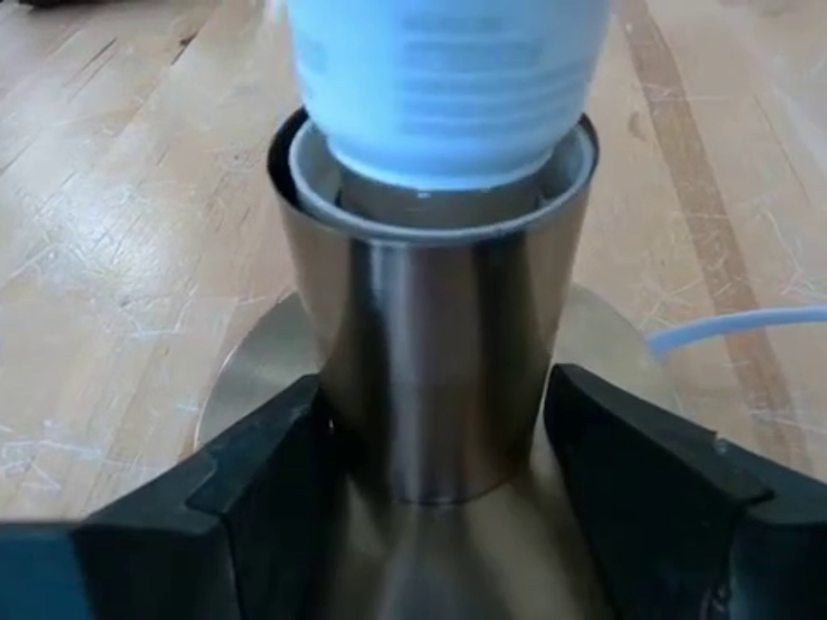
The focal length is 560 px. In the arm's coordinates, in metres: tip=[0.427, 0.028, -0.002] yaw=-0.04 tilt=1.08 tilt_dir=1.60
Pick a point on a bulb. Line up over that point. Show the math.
Bulb: at (447, 80)
Where the gripper would land: (444, 438)
Offset right in the picture: about 0.004 m
Offset up in the picture: about -0.007 m, ignoring height (the point only appears above the landing spot because of the viewpoint)
Picture right, in the arm's axes = (cos(yaw), sin(yaw)) = (cos(-0.04), sin(-0.04)) = (0.999, -0.040)
Picture up, in the arm's axes = (-sin(yaw), cos(yaw)) = (0.040, 0.999)
Move = offset right * picture right + offset up * picture up = 0.004 * (0.999, -0.040) + (-0.007) * (0.040, 0.999) = (0.004, -0.007) m
New position = tip + move = (0.427, 0.028) + (0.004, -0.007) = (0.431, 0.021) m
Length of the move = sqrt(0.004^2 + (-0.007)^2) = 0.008 m
Lined up to begin with (within 0.02 m)? 0.008 < 0.02, so yes
